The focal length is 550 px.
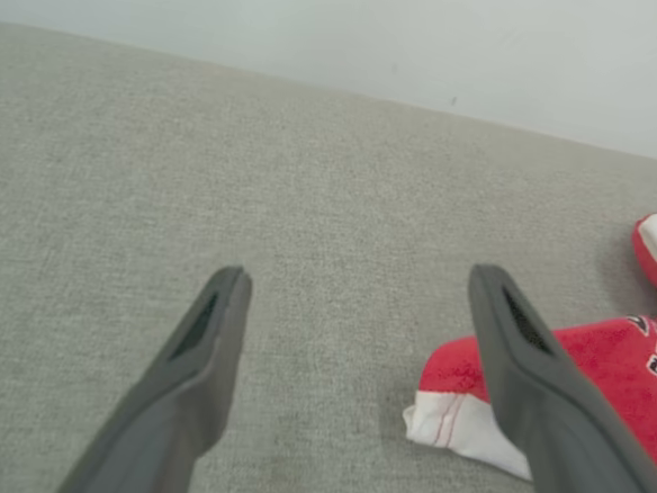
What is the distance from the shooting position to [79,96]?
278mm

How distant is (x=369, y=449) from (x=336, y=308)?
0.052 meters

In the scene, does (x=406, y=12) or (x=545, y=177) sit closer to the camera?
(x=545, y=177)

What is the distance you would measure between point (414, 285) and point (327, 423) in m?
0.070

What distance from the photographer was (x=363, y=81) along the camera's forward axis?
23.27 inches

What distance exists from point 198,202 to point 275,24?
36.6cm

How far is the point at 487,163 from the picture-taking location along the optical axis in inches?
12.13

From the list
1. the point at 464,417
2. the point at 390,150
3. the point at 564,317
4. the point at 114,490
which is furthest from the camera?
the point at 390,150

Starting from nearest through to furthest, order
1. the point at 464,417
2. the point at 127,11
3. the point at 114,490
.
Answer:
the point at 114,490 < the point at 464,417 < the point at 127,11

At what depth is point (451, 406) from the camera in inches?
6.51

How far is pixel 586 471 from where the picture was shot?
0.218 ft

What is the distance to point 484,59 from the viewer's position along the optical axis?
582 mm

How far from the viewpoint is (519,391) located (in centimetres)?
7.9

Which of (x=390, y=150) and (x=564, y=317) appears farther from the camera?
(x=390, y=150)

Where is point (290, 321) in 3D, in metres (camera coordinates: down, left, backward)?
(0.026, 0.014, -0.199)

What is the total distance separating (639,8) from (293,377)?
1.906ft

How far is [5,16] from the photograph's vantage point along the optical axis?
1.662 ft

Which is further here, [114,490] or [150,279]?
[150,279]

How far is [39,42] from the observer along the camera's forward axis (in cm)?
31.5

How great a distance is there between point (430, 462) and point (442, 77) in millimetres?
501

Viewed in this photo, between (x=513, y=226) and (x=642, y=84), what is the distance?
475 millimetres

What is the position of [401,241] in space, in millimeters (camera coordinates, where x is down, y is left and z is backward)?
(-2, -31, -241)

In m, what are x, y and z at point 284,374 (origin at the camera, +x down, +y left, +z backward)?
(0.041, 0.015, -0.185)
